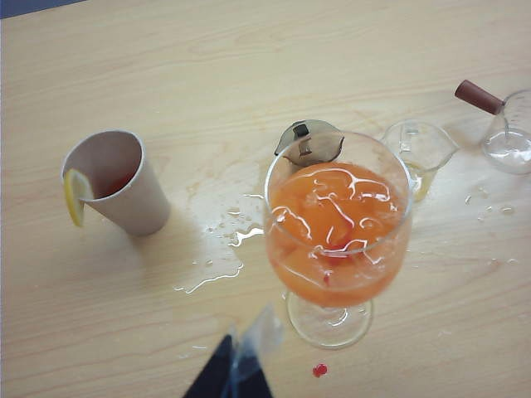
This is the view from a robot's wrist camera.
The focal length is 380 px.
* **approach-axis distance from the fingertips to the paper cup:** 22.0 centimeters
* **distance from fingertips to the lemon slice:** 26.2 centimeters
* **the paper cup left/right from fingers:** 11.6 centimeters to the left
